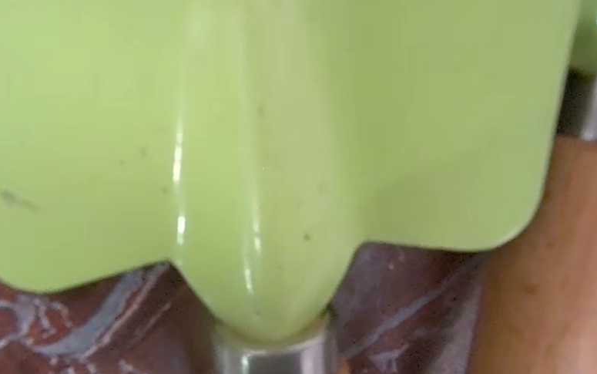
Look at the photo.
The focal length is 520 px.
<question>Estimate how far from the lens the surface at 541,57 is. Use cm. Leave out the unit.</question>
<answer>6.4</answer>
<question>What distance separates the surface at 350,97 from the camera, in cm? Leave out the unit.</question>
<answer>6.6</answer>
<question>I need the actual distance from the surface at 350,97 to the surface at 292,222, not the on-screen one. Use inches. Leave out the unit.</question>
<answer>0.7</answer>
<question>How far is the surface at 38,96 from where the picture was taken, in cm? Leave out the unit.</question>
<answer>5.7</answer>
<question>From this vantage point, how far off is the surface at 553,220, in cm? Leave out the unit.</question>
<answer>7.2</answer>
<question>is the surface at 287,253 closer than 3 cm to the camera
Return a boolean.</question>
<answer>False</answer>
